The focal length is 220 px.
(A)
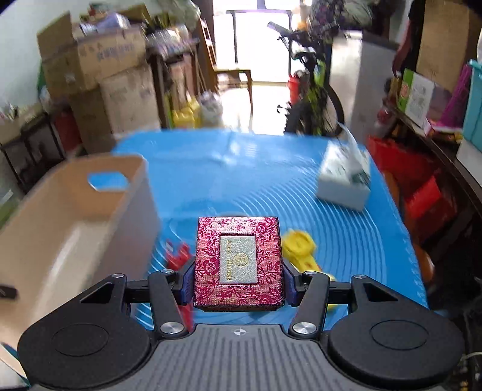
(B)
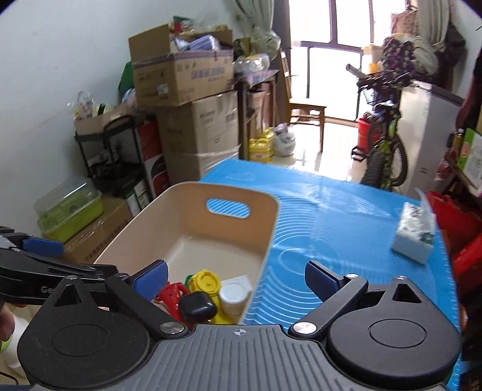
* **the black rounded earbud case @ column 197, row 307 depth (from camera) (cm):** 25.1
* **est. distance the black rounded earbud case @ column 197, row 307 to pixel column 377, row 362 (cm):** 24.3
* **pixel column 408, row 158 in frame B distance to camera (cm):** 124.0
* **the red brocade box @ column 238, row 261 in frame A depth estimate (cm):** 11.5
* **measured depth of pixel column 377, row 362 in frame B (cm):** 3.7
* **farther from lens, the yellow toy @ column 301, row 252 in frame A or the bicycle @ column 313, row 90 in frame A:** bicycle
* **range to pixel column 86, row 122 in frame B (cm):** 80.1
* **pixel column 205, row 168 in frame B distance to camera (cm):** 110.0
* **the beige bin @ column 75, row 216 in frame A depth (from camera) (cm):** 32.5
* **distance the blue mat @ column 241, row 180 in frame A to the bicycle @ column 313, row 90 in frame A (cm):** 70.0
